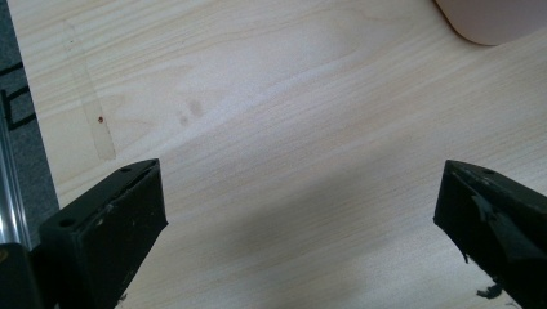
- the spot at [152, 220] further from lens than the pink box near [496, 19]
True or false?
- false
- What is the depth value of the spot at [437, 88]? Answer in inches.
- Estimated at 5.4in.
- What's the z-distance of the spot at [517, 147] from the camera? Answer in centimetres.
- Somewhere near 13.1cm.
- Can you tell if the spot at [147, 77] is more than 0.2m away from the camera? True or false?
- false
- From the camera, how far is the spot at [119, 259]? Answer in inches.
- Around 2.7in.
